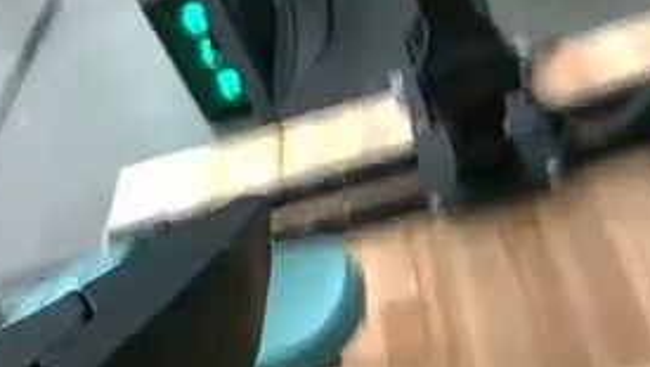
**Estimate the true distance between the surface at [263, 271] and the surface at [327, 157]. Give it in cm.**
69.4 cm.

**Estimate the true distance between the surface at [60, 41] and the surface at [275, 256]. Give it in cm.**
303.2 cm.

**Estimate the true distance between the surface at [606, 5] and the surface at [202, 197]. Give it in cm.**
182.2 cm.

**How much farther away does the surface at [60, 41] sit than the surface at [351, 74] (cm)?**
97.9 cm.

**The surface at [275, 256] closer than the surface at [327, 157]? (Y/N)**
Y.

**Tell me how far into the scene the surface at [606, 5] sits, measured from the camera. Give it in cm.**
224.5 cm.

**camera to the surface at [202, 197] distance pls
Give it in cm.**
82.4 cm.

